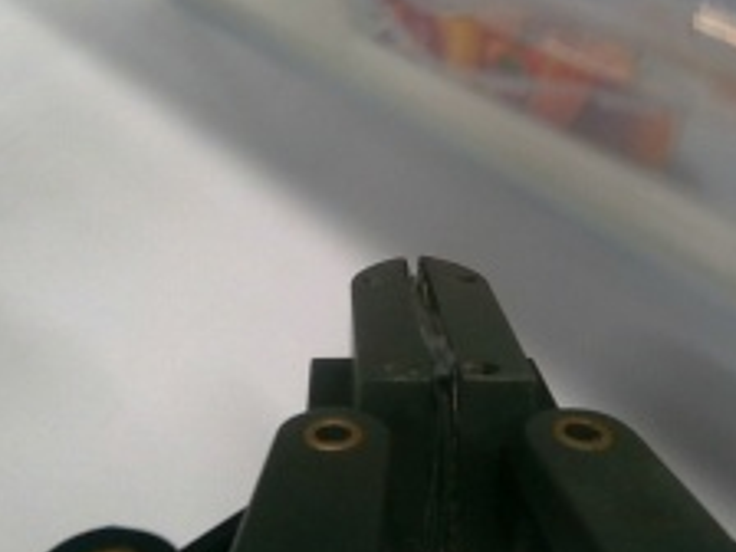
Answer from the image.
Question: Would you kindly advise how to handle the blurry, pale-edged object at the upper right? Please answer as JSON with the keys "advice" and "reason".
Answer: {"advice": "Approach slowly, get a clearer view first, and keep it level if moving it", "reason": "It is out of focus and there seem to be colourful loose items in it that could shift"}

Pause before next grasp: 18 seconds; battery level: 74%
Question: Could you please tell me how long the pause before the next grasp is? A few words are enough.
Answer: 18 seconds

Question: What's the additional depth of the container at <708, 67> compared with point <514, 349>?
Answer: 0.134m, approximately.

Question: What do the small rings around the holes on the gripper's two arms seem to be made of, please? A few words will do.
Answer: Brass-coloured metal

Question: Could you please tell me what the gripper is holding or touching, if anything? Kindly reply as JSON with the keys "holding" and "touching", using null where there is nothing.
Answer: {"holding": null, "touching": null}

